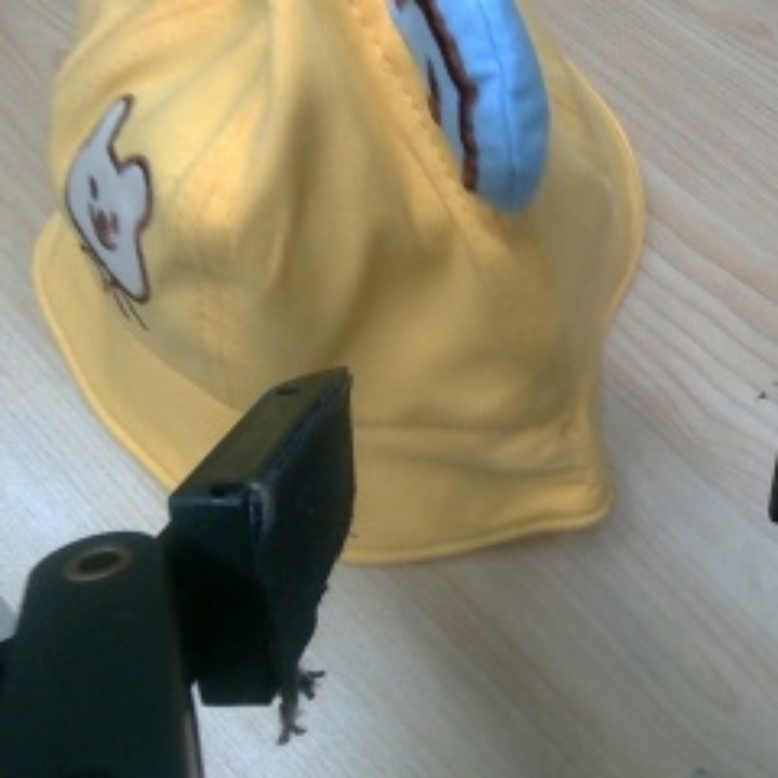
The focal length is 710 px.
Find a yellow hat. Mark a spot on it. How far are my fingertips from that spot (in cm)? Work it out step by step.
Where the fingertips would meet: at (550, 429), depth ≈ 11.2 cm
Yellow hat: at (345, 176), depth ≈ 13.1 cm
Ahead = object depth - fingertip depth = 13.1 - 11.2 = 1.9 cm
Right of the fingertips ≈ -3.7 cm
Down from the fingertips ≈ -4.6 cm
Distance = √(ahead² + right² + down²) = √(1.9² + (-3.7)² + (-4.6)²) = 6.2 cm
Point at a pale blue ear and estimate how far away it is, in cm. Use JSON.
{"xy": [465, 37], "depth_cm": 10.0}
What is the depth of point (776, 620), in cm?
21.4
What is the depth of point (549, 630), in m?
0.207
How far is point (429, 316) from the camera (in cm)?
15.4
